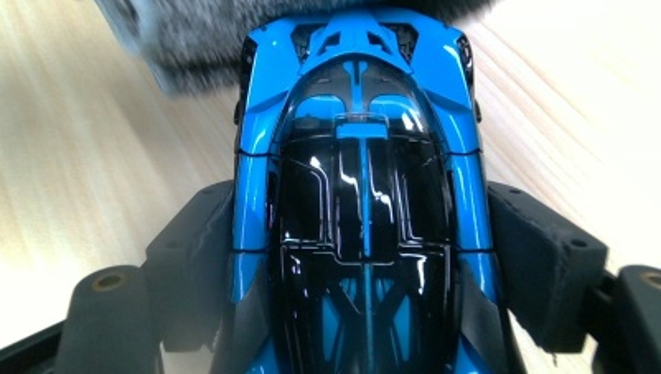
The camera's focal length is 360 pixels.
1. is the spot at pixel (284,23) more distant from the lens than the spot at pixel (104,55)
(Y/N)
N
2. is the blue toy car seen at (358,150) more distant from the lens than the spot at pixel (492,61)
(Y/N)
N
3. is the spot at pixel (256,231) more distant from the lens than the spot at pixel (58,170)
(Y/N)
N
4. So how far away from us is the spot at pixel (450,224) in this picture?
3.0 inches
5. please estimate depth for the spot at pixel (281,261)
2.9 inches
